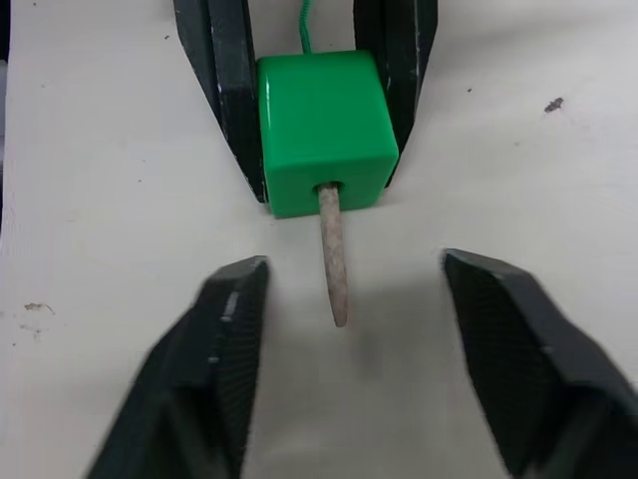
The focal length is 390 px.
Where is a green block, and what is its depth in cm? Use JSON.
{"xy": [326, 125], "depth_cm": 8.4}
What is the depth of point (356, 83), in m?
0.088
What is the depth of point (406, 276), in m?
0.100
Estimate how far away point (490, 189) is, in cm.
10.8
